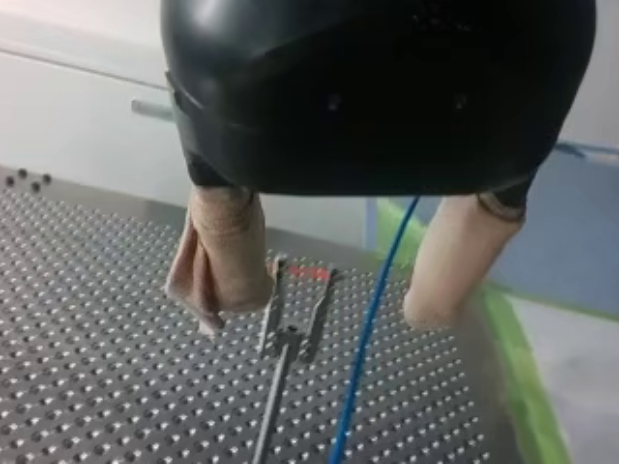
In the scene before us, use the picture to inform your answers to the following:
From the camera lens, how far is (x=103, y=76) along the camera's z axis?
109.3 centimetres

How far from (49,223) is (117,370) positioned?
0.244m

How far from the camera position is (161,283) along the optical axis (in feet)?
1.850

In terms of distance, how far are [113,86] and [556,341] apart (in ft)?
2.861

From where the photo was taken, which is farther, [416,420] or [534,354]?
[534,354]

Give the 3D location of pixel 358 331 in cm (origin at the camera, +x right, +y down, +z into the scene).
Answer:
(4.8, 9.7, 56.9)

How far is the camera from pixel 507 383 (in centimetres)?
56.0

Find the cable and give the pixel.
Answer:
(362,339)

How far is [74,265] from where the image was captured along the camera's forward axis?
56.0 centimetres

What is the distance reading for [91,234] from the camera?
24.35 inches

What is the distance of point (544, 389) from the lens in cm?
57.1

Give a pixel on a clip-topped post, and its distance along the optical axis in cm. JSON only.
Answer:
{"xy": [287, 333], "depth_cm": 32.4}

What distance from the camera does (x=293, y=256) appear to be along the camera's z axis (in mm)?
675

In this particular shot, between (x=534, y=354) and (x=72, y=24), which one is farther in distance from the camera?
(x=72, y=24)

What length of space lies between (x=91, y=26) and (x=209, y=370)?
3.414 feet

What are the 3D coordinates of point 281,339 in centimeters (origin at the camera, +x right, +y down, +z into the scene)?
(-1.6, 6.0, 32.6)

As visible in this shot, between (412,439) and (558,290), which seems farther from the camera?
(558,290)

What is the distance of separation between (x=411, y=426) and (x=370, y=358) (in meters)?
0.083

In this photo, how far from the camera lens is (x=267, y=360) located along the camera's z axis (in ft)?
1.628
